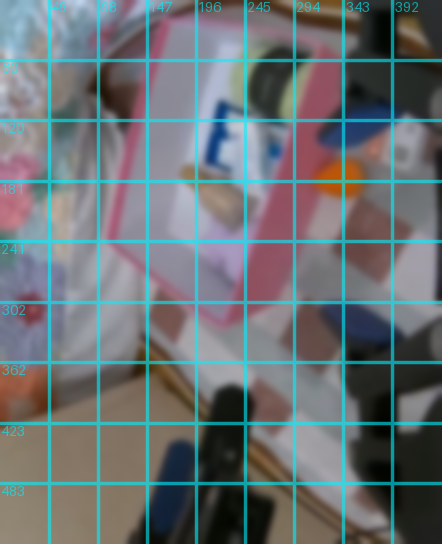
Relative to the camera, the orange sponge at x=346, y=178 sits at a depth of 35.9 centimeters.
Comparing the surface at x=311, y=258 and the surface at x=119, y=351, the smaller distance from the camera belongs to the surface at x=311, y=258.
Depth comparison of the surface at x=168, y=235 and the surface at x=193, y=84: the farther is the surface at x=168, y=235.
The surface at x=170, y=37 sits 38.5 centimeters from the camera.
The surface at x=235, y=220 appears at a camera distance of 44.8 centimeters.
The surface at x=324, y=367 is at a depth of 44.3 centimeters.
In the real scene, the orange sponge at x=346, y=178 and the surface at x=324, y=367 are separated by 21.8 centimeters, point to point.
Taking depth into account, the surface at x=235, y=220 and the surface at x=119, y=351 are 31.6 centimeters apart.
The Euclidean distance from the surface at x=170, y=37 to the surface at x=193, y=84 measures 7.7 centimeters.
